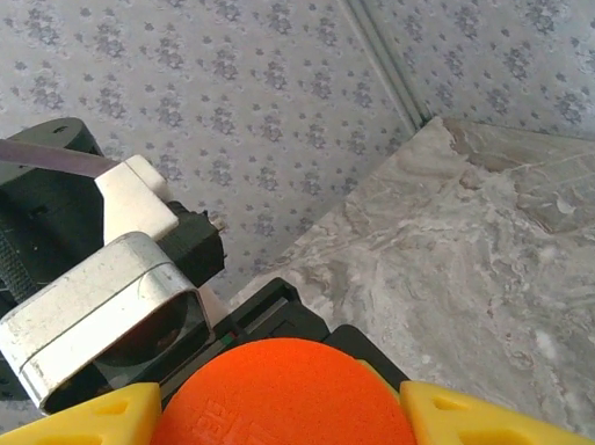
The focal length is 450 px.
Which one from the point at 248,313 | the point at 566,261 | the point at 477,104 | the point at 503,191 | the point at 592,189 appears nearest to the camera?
the point at 248,313

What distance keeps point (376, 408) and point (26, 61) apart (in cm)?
70.5

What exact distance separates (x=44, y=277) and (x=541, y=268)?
0.477 metres

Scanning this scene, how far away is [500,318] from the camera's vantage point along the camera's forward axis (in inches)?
18.48

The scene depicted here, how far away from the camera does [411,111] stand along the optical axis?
86.8 cm

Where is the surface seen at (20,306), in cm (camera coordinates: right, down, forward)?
(-6.3, 1.9, 9.8)

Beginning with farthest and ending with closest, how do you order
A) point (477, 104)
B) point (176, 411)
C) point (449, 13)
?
point (477, 104) > point (449, 13) > point (176, 411)

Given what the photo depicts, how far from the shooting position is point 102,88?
2.158ft

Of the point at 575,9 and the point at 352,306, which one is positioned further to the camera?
the point at 352,306

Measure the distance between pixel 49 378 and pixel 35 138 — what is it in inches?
4.82

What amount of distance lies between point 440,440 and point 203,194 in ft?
2.390

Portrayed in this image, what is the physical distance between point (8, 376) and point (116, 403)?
16.6 centimetres

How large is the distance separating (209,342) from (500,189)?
0.537 metres

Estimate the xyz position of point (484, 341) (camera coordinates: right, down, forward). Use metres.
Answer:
(0.187, 0.120, 0.460)

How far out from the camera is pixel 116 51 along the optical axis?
652 mm

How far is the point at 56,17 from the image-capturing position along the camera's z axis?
0.610m

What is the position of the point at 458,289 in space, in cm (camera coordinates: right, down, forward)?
(18.4, 7.7, 52.6)

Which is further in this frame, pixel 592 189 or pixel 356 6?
pixel 356 6

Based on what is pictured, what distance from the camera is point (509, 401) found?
0.405m

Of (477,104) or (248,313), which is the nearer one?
(248,313)

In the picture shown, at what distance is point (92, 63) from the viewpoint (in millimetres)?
643

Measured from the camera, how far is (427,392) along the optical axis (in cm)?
8.4

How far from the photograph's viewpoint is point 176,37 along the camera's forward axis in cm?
68.0
